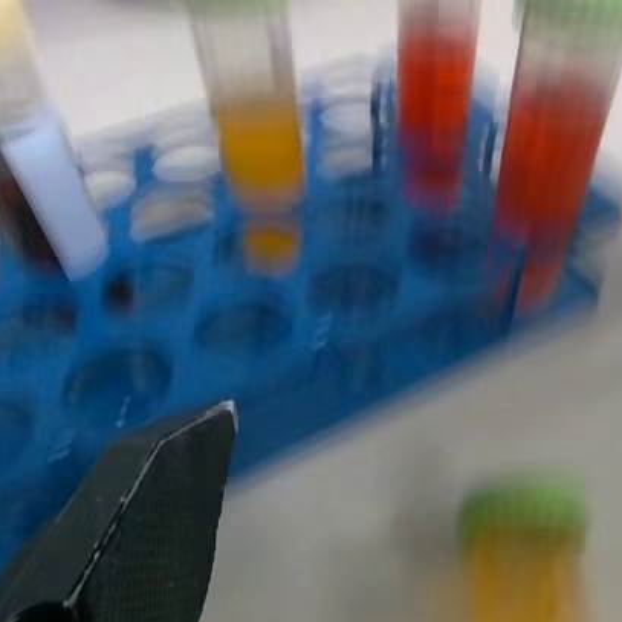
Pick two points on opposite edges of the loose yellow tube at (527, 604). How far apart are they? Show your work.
Physical size ≈ 2.7 cm
Opposite edges: (470, 607), (583, 602)
Size in the image = √((583 - 470)² + (607 - 602)²) = 113 px
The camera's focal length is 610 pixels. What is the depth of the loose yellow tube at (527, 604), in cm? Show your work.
Distance = focal length × physical size / size in the image = 610 × 2.7 / 113 = 14.6 cm
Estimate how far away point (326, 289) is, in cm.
18.5
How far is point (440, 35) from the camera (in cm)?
20.0
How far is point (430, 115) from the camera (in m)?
0.22
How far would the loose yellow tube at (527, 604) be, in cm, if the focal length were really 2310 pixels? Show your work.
Distance = focal length × physical size / size in the image = 2310 × 2.7 / 113 = 55.2 cm
